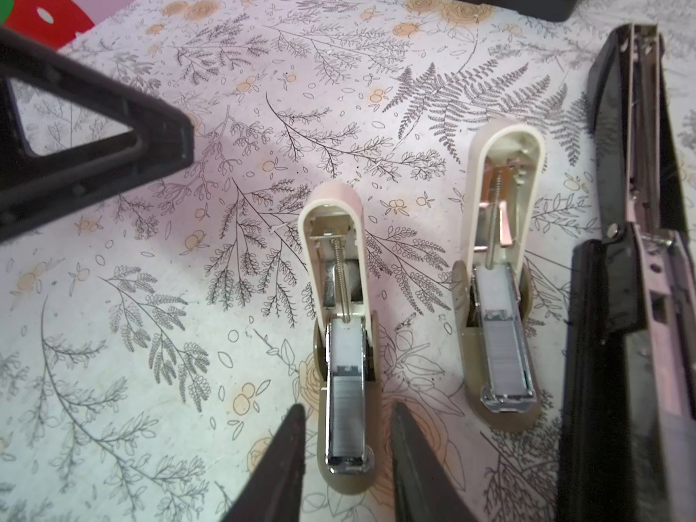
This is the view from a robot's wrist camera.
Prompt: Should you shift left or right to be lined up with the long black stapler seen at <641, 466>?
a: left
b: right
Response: b

